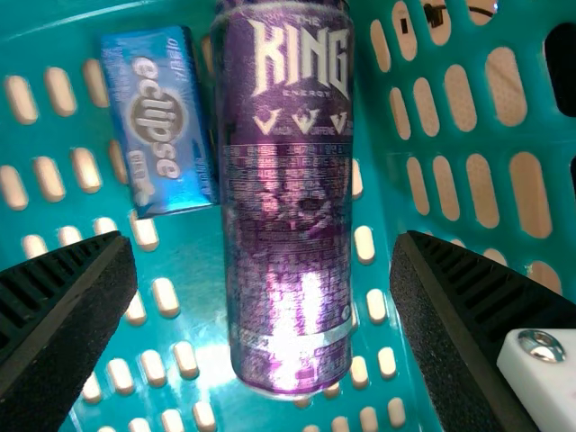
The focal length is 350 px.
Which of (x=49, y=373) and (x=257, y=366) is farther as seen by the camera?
(x=257, y=366)

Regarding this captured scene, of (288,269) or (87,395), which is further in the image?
(87,395)

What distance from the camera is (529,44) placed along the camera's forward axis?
0.293 feet

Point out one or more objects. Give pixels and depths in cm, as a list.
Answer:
- small blue box (158,121): 14.5 cm
- tall purple metal can (288,207): 12.0 cm

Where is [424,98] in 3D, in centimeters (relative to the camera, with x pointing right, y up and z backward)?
(5.2, 4.3, -13.3)

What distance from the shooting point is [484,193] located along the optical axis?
11.7 centimetres

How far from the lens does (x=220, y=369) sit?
192 millimetres

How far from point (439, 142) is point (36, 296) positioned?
0.135 m

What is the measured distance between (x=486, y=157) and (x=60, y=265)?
0.430 ft

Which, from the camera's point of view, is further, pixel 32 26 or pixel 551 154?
pixel 32 26

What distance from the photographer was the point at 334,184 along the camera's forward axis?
4.86 inches

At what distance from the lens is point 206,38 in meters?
0.164

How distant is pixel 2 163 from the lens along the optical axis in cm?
16.3

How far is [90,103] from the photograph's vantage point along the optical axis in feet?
0.539

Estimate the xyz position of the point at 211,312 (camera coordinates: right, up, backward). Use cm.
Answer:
(-4.1, -5.5, -18.7)

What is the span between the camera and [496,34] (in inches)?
3.83

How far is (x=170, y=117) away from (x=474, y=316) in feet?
0.424

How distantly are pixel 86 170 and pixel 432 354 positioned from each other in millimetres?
166
